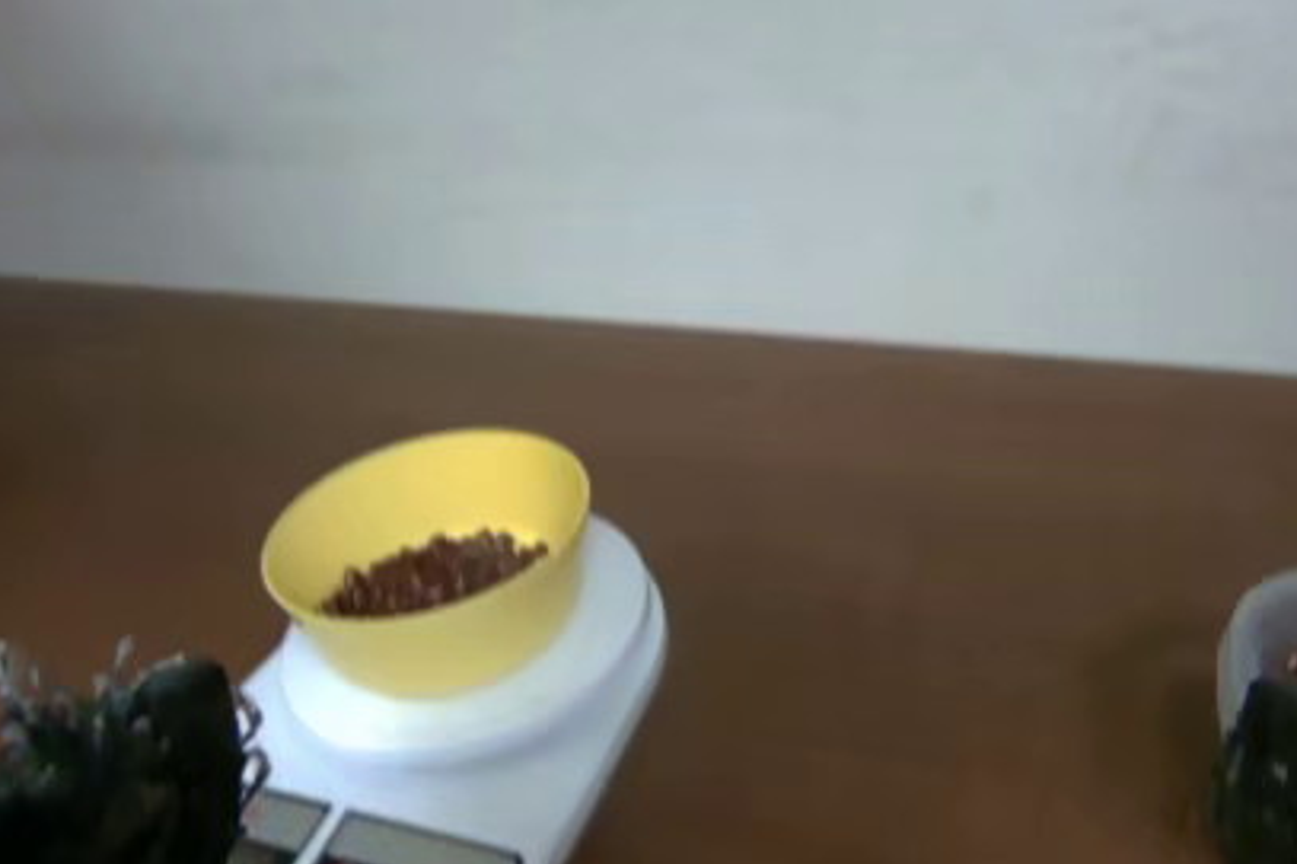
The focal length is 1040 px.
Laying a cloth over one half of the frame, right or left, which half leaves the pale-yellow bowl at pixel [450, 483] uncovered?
right

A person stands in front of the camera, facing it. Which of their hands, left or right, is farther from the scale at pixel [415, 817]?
left

